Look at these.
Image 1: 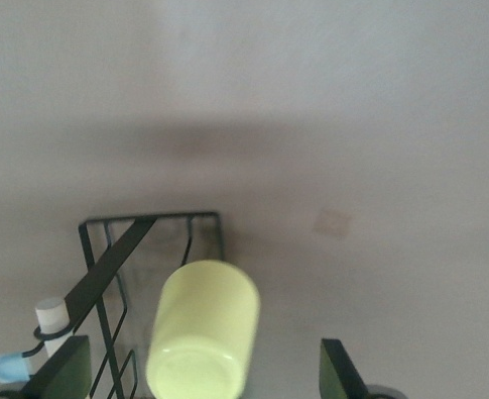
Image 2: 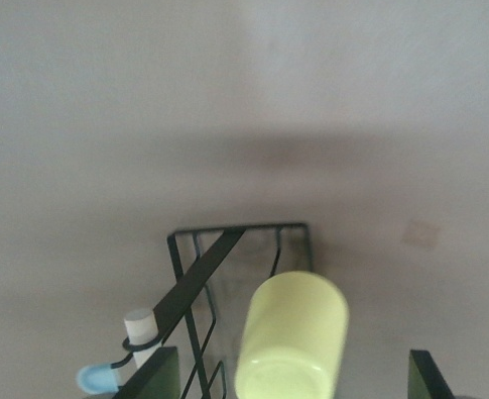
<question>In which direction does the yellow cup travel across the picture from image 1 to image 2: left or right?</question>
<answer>right</answer>
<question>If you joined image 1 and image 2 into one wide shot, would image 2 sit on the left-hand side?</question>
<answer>yes</answer>
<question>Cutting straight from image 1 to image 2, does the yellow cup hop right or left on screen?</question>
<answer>right</answer>
